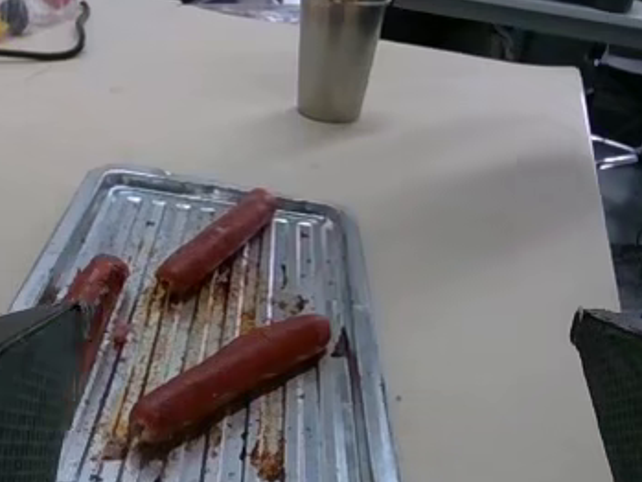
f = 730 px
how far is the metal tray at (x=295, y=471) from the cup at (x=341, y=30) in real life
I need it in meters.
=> Just about 0.366 m.
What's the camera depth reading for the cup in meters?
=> It's about 0.506 m away.
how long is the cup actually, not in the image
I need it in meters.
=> It's 0.083 m long.
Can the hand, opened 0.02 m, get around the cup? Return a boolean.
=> false
